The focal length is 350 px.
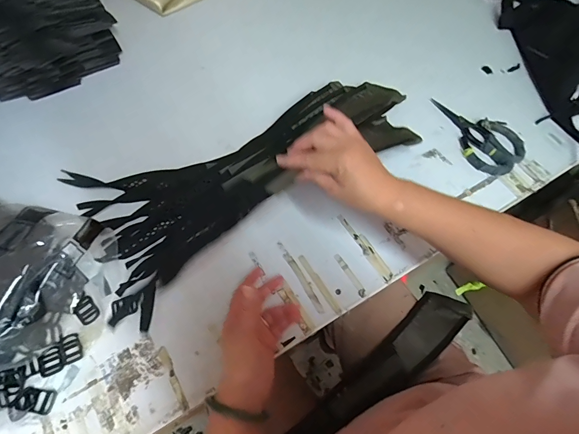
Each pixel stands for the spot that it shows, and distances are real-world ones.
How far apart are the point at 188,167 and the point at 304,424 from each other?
1.352ft

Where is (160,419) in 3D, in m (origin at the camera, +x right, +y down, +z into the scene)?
(-0.159, 0.248, 0.429)

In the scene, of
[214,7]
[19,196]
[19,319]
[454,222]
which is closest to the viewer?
[454,222]

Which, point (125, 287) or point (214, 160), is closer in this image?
point (125, 287)

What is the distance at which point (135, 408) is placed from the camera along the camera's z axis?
434 mm

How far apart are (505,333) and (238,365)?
3.669ft

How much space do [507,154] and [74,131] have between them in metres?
0.745

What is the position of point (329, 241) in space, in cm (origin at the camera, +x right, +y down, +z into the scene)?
(6.1, 3.7, 53.5)

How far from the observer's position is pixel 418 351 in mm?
522

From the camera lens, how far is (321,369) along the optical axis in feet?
3.687

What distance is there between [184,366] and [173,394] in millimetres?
34

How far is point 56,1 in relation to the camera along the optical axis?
540 millimetres

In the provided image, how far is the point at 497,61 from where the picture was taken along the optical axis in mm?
690

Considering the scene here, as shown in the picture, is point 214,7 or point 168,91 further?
point 214,7

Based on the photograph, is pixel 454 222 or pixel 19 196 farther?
pixel 19 196

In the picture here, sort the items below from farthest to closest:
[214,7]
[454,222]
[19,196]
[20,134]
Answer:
[214,7] → [20,134] → [19,196] → [454,222]

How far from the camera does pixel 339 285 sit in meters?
0.508

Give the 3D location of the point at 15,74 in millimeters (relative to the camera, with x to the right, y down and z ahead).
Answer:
(-447, -233, 572)

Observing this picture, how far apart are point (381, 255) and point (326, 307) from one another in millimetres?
117

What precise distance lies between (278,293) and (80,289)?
270mm

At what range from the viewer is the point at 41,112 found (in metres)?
0.614

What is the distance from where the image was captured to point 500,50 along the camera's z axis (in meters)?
0.698

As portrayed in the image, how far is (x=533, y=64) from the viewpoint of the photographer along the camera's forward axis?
2.379 ft
